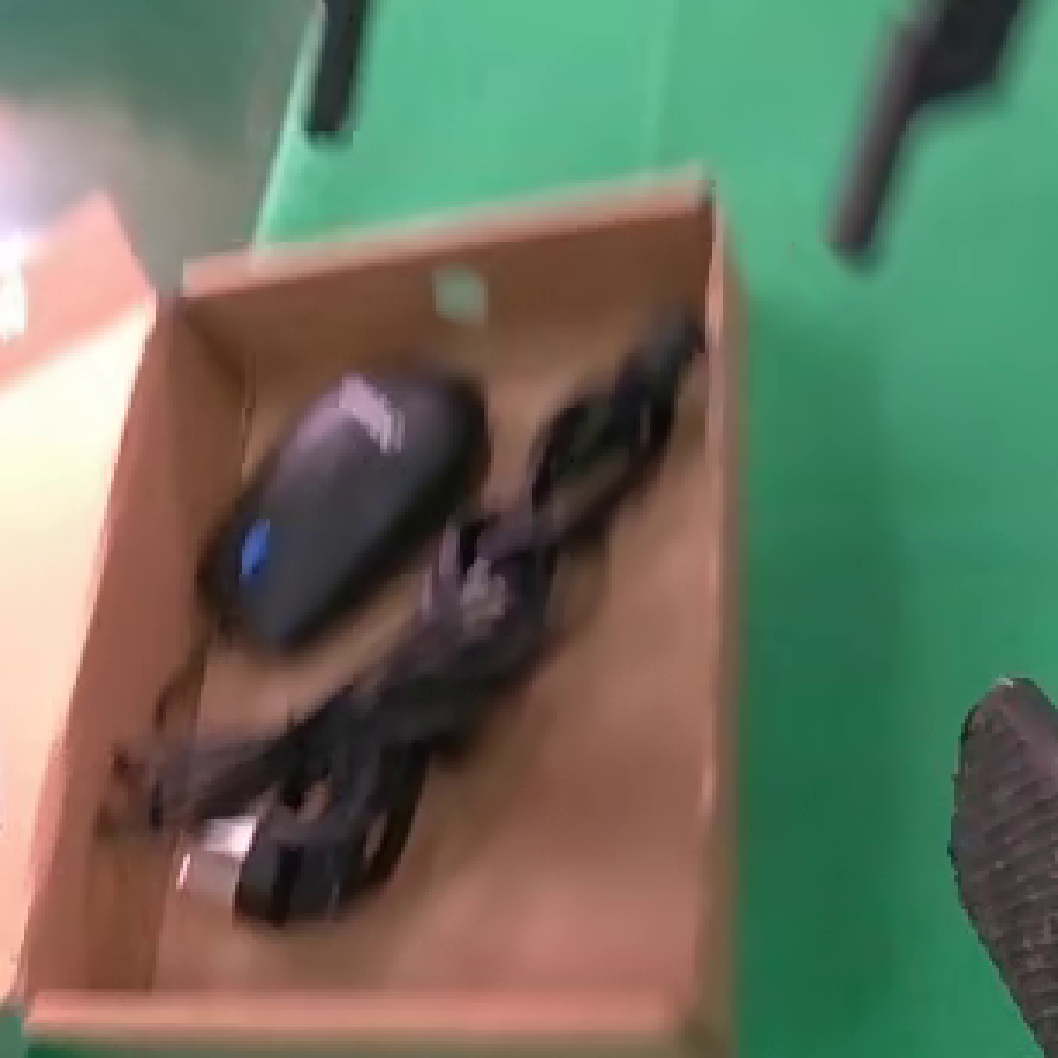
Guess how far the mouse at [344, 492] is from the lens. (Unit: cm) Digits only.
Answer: 44.4
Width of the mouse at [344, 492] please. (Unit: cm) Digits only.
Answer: 5.3
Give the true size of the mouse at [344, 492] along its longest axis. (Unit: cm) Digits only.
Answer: 10.5
